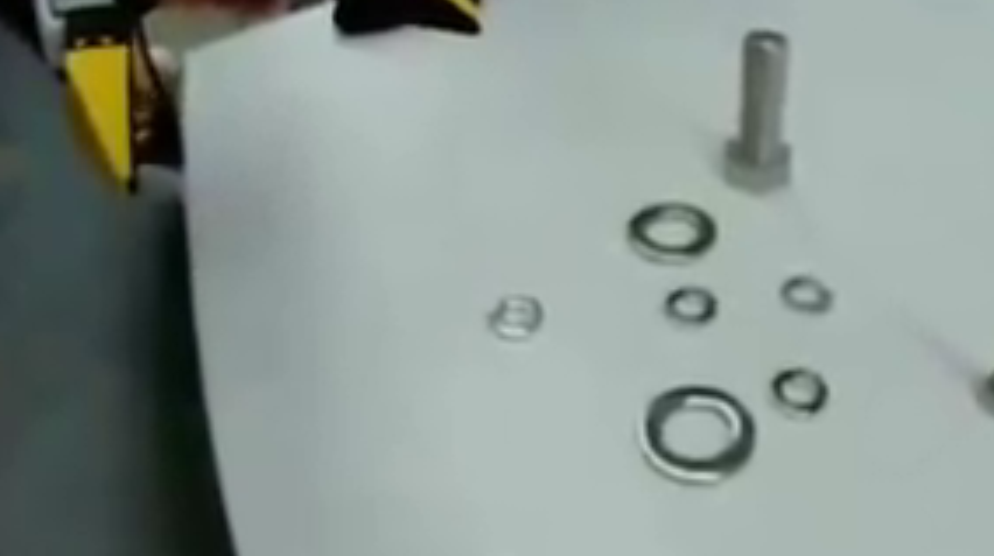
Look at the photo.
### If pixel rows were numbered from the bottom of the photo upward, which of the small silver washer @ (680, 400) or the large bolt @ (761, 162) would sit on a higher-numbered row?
The large bolt.

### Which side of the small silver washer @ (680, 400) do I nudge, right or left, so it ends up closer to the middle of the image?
Right.

